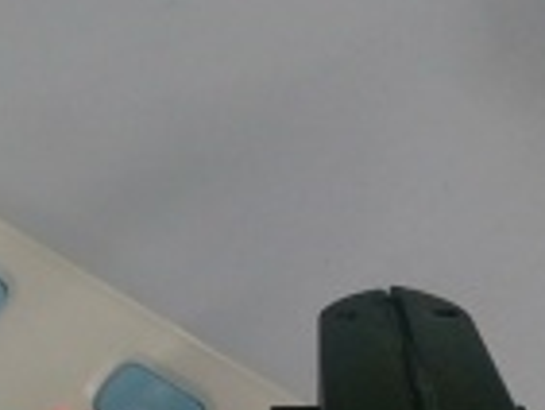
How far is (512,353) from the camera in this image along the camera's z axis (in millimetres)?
184

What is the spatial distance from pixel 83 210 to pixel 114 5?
2.48 inches

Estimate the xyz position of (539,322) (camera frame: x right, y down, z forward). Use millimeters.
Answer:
(61, 27, 189)

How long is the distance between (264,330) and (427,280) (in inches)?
1.58

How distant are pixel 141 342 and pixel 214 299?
0.129 feet

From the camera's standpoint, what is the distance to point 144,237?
19.2 centimetres

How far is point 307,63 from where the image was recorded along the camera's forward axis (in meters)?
0.224

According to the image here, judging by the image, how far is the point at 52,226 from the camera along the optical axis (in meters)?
0.191

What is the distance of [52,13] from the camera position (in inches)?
8.84

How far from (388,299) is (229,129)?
4.03 inches

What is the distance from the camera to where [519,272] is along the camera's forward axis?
19.6 centimetres

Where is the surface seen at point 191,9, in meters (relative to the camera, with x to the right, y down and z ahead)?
(-0.021, -0.051, 0.231)

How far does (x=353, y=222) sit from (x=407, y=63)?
5.3cm

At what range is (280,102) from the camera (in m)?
0.217

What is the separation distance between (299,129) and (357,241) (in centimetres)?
3.4

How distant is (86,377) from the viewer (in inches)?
5.60

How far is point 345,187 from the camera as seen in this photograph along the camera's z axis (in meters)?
0.204

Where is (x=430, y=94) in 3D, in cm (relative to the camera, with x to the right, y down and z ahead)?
(4.2, -2.8, 22.3)
